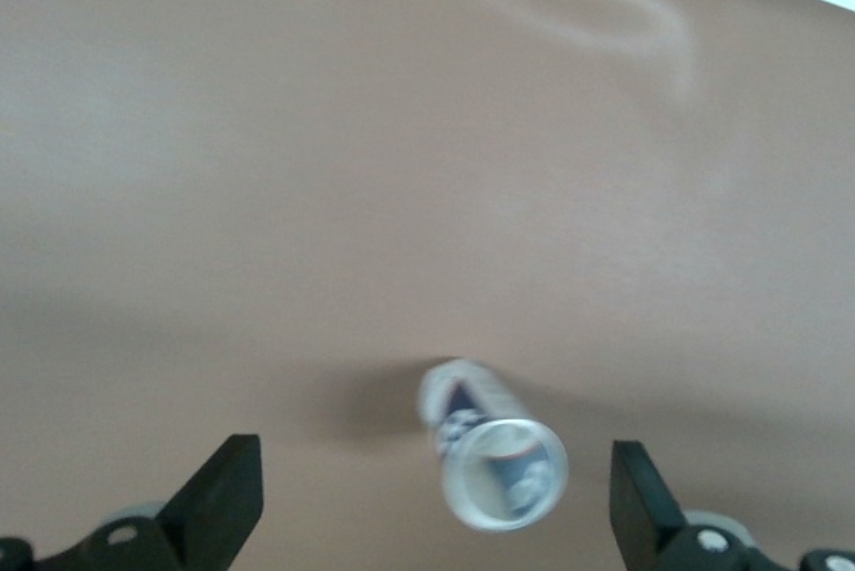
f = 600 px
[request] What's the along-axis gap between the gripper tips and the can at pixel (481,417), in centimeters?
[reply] ~25.1 centimeters
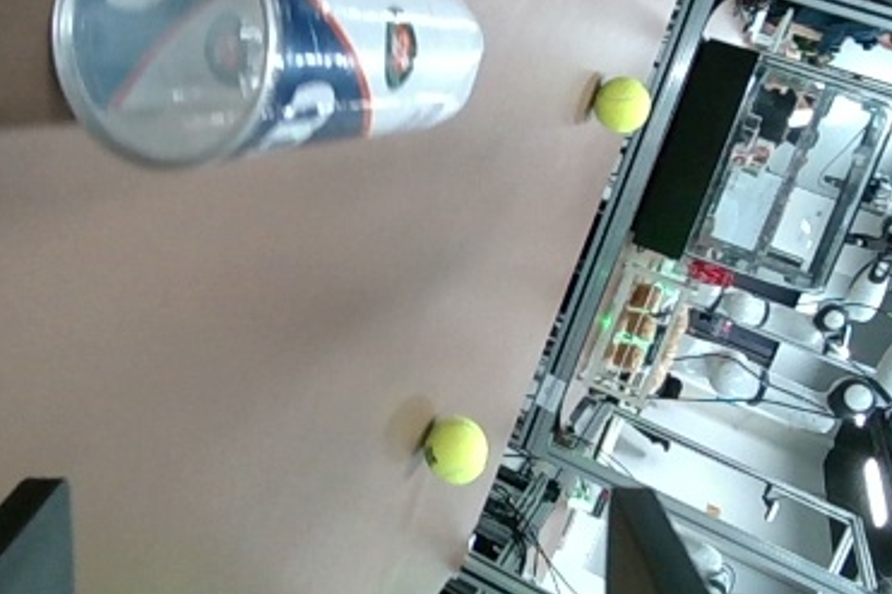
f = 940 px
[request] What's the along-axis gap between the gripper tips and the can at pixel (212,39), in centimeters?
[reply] ~10.8 centimeters
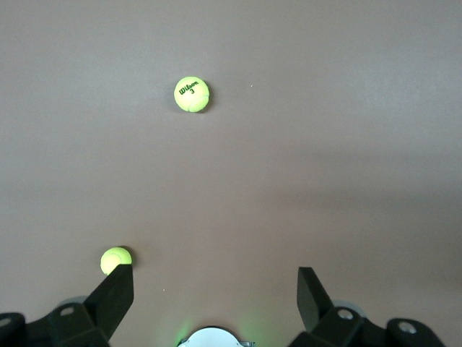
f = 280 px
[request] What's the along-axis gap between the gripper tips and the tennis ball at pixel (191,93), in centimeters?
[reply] ~38.7 centimeters
